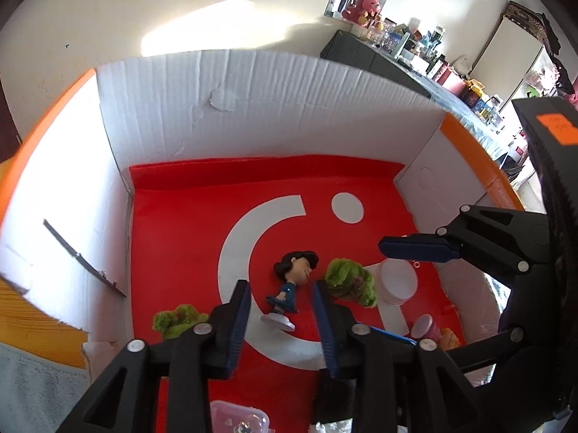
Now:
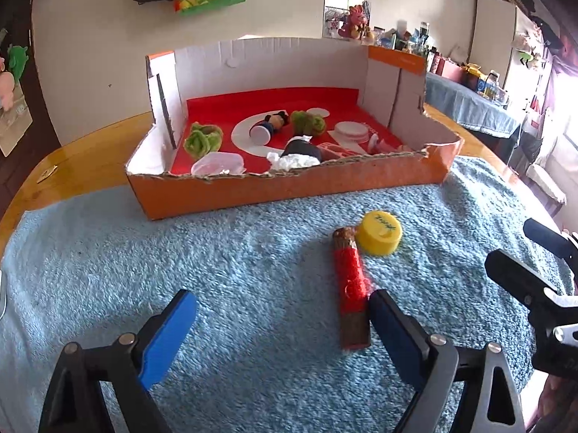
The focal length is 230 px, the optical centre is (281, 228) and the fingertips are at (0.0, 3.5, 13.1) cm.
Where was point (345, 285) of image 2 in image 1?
out of view
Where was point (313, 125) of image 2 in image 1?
[361, 299]
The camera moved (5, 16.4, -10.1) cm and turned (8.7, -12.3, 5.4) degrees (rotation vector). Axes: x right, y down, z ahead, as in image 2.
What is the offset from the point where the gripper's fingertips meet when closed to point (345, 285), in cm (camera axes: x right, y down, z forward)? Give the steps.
Match in image 1: out of view, so can't triangulate
Estimated depth ≈ 11.4 cm
Right of the camera ≈ 3.4 cm
Down from the camera ≈ 3.0 cm
Offset = (right, down, depth) - fingertips = (3.4, 3.0, 11.4) - (0.0, 3.5, 13.1) = (3.4, -0.5, -1.7) cm
If I closed now, would that point be between the fingertips? maybe
